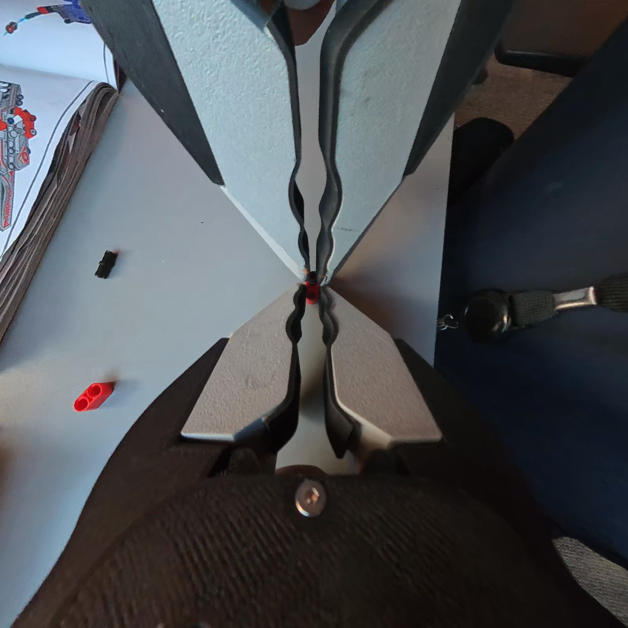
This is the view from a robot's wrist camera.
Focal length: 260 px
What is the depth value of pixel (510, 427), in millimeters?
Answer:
148 millimeters.
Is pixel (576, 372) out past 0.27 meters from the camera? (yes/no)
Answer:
No.
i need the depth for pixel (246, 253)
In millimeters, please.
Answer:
160 millimeters.
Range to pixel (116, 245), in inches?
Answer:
6.2 inches.
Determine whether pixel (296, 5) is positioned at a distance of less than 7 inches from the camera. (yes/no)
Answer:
Yes.
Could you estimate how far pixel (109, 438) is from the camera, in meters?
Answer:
0.133 meters.
